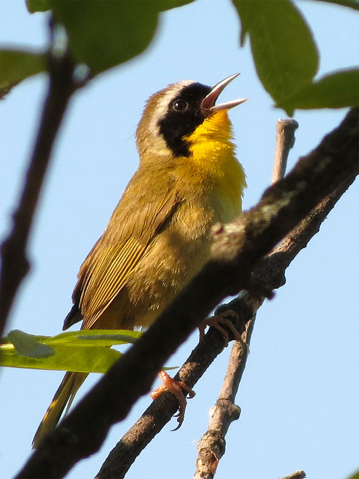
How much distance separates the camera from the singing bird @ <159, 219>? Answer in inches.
11.2 in
